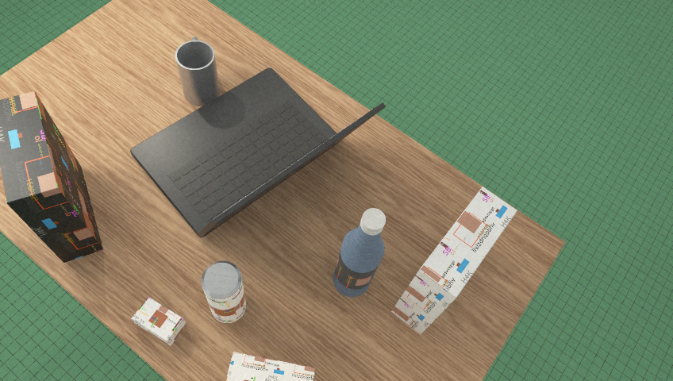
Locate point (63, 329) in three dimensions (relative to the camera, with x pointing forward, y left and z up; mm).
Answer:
(1658, 820, -417)

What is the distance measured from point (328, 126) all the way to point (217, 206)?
0.825ft

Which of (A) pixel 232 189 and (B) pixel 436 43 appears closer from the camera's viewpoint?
(A) pixel 232 189

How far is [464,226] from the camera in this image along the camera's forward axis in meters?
0.735

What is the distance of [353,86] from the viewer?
86.53 inches

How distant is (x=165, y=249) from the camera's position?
0.883 metres

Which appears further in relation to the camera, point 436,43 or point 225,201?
point 436,43

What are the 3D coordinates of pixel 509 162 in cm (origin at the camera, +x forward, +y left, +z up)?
(210.1, -65.8, 10.7)

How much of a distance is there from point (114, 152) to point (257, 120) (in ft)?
0.832

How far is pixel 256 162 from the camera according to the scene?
960 mm

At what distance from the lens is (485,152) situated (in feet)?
6.930

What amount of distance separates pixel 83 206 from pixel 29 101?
17.0cm

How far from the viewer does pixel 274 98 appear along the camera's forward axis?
3.375 feet

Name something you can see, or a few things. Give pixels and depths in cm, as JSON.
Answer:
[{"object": "box", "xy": [159, 321], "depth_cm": 79.8}, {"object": "bottle", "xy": [360, 255], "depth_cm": 74.0}, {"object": "laptop", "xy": [236, 149], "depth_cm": 96.8}]

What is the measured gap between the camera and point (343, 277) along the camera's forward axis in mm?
819

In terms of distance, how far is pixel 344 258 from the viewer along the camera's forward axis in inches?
30.14

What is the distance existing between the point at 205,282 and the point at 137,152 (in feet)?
1.093

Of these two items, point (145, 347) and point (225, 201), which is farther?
point (225, 201)
